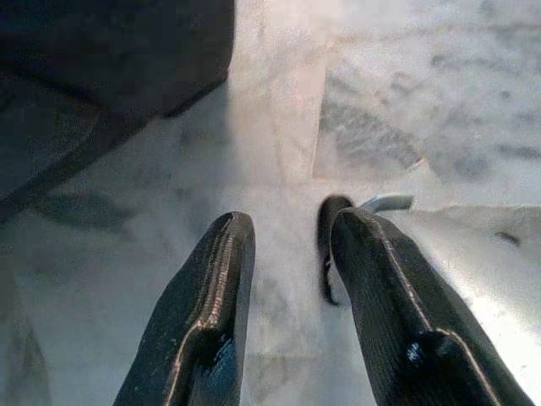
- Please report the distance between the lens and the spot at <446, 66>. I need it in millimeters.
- ~607 millimeters
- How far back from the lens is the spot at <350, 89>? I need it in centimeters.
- ~62.0 centimeters
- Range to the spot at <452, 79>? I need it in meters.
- ~0.607 meters
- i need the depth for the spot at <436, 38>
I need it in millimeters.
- ~606 millimeters
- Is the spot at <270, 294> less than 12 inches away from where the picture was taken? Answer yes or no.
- No
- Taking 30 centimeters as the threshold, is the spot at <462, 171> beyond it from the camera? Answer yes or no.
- Yes
